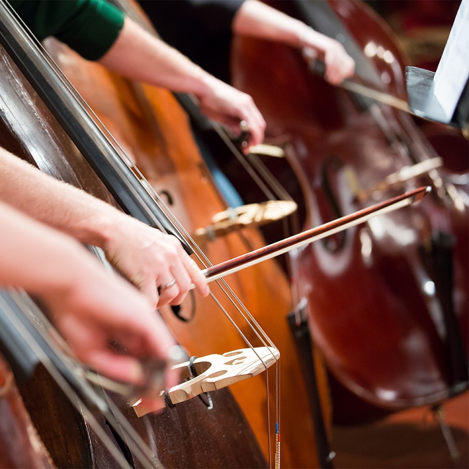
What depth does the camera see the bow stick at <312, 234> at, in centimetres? 161.2
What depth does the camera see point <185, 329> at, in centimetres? 176.6
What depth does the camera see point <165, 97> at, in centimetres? 237.2
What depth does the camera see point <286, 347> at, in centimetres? 205.2
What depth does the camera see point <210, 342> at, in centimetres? 179.5
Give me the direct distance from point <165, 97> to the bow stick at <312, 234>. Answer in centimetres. 92.5
